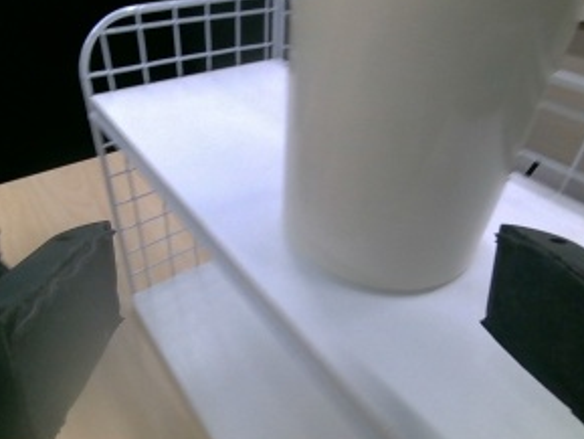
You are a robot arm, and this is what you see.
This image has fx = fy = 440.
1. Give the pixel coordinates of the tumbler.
(413, 126)
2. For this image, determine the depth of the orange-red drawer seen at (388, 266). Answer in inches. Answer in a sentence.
I can't spot any orange-red drawer.
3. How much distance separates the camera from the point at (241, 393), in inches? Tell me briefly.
Maybe 12.8 inches.
